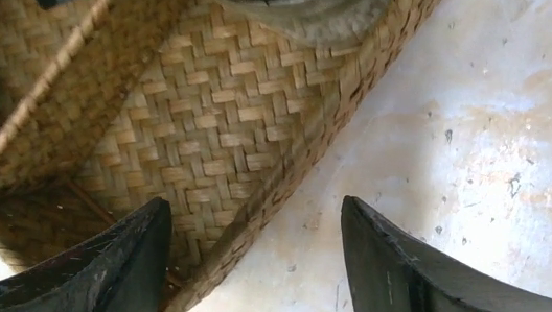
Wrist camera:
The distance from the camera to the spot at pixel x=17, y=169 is 174mm.
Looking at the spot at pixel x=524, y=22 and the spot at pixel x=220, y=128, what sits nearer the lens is the spot at pixel x=524, y=22.
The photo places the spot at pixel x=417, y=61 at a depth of 172mm.
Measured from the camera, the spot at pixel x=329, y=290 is 192mm away.
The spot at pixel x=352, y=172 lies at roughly 184mm from the camera.
